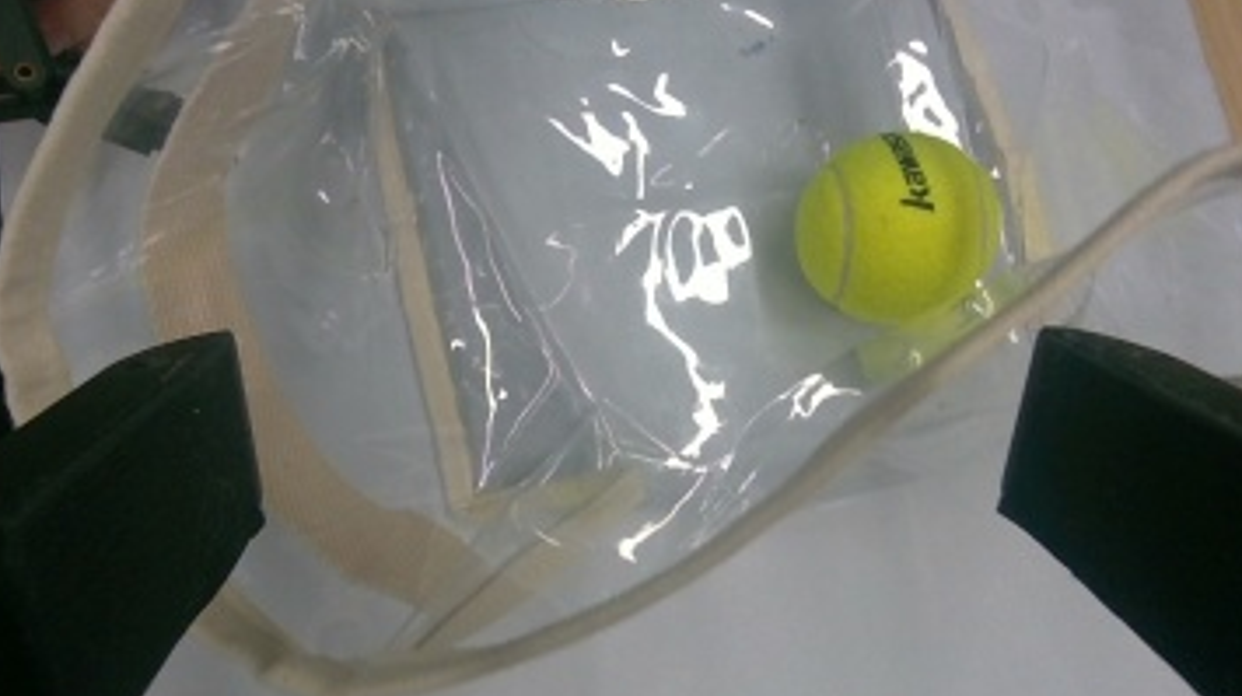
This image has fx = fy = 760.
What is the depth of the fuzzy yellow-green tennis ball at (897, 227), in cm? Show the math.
Actual span ≈ 6.5 cm
Edges: (831, 161), (965, 295)
Apparent span = √((965 − 831)² + (295 − 161)²) = 190 px
Distance from the camera = focal length × actual span / apparent span = 760 × 6.5 / 190 = 26.0 cm
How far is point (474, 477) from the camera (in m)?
0.28
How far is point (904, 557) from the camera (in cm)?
28.4
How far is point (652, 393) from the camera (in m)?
0.29
